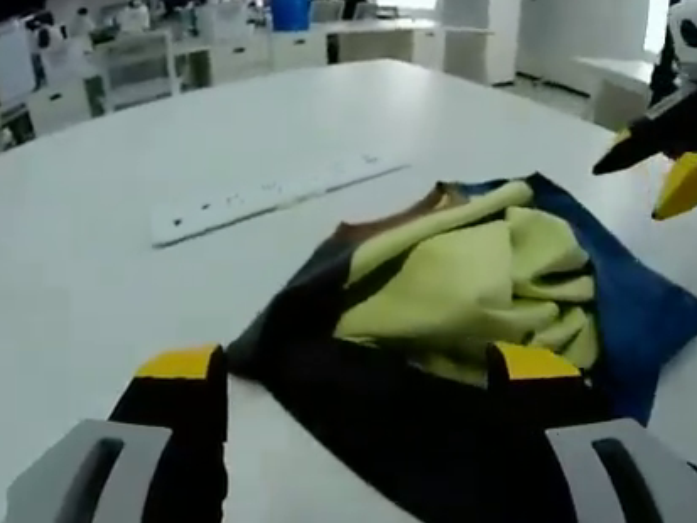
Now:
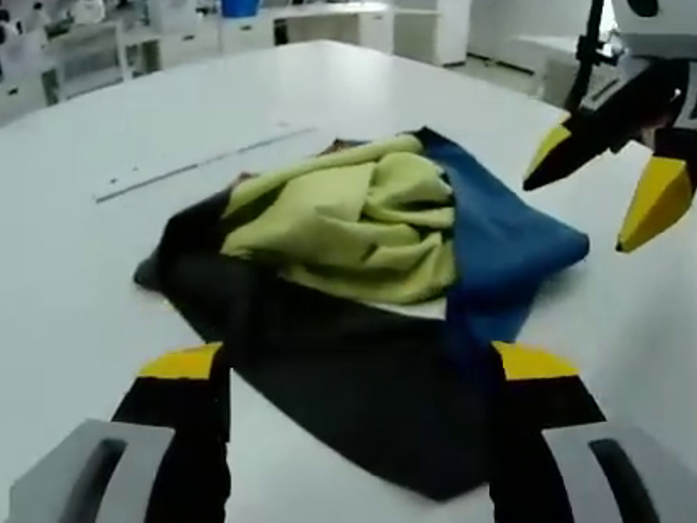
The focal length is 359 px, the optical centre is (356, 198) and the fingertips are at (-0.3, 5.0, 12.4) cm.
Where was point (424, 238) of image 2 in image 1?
[565, 314]
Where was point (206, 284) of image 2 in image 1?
[325, 380]
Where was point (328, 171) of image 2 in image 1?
[455, 233]
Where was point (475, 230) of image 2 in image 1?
[613, 302]
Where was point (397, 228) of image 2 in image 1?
[547, 308]
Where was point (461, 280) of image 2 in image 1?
[606, 361]
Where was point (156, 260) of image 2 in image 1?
[256, 342]
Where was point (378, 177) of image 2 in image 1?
[516, 244]
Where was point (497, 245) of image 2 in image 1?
[632, 318]
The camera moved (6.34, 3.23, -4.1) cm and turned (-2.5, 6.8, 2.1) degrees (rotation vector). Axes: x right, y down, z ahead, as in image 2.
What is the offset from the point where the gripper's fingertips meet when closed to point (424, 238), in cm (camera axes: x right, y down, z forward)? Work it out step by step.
In image 1: (565, 314)
Lens distortion: too large to triangulate
Depth ≈ 25.1 cm
Right of the camera = (x - centre x) × depth / focal length = (424 - 356) × 25.1 / 359 = 4.8 cm
Down from the camera = (y - centre y) × depth / focal length = (238 - 198) × 25.1 / 359 = 2.8 cm
Offset = (right, down, depth) - fingertips = (4.8, 2.8, 25.1) - (-0.3, 5.0, 12.4) = (5.1, -2.2, 12.7) cm
Would closing now pinch that exact spot? no
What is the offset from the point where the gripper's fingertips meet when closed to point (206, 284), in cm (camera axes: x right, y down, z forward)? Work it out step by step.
In image 1: (325, 380)
Lens distortion: too large to triangulate
Depth ≈ 20.7 cm
Right of the camera ≈ -9.4 cm
Down from the camera ≈ 5.4 cm
Offset = (right, down, depth) - fingertips = (-9.4, 5.4, 20.7) - (-0.3, 5.0, 12.4) = (-9.1, 0.4, 8.3) cm
Would closing now pinch that exact spot? no
